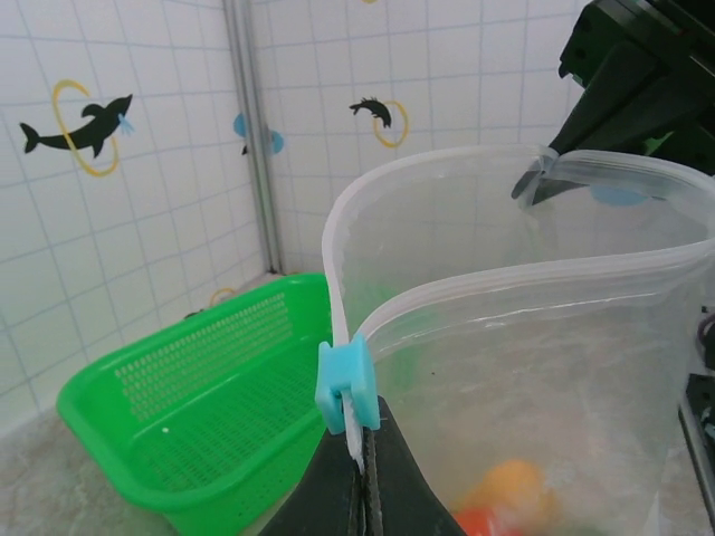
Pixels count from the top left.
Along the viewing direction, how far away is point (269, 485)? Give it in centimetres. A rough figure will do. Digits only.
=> 37
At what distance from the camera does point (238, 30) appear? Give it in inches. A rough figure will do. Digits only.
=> 32
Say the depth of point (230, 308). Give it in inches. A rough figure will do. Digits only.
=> 23
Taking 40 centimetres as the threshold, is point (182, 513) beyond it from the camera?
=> No.
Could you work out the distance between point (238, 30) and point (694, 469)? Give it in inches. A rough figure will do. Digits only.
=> 36
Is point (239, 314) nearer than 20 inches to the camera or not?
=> No.
